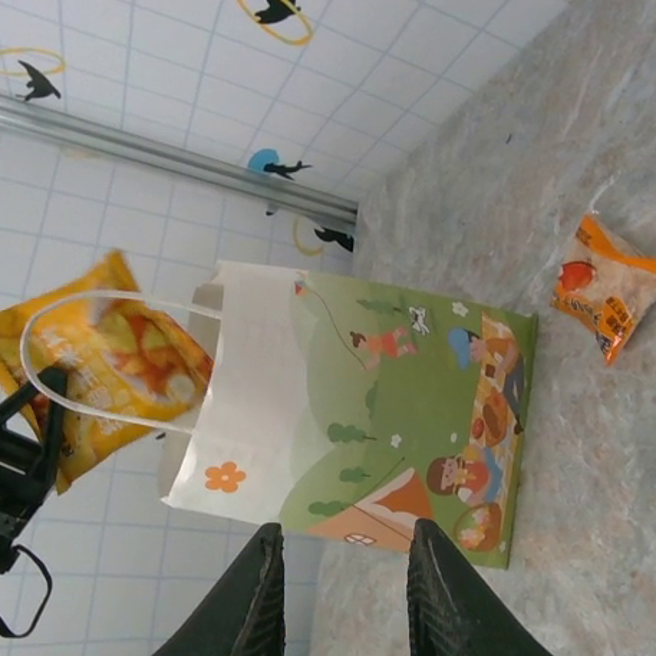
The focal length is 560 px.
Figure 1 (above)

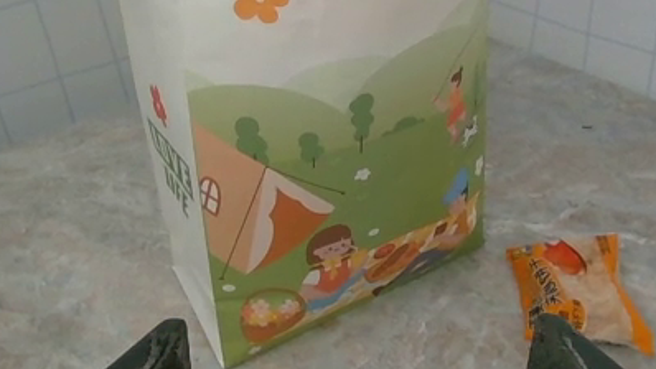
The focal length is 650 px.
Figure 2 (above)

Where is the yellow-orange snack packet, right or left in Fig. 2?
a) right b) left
a)
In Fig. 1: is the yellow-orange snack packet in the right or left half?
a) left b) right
b)
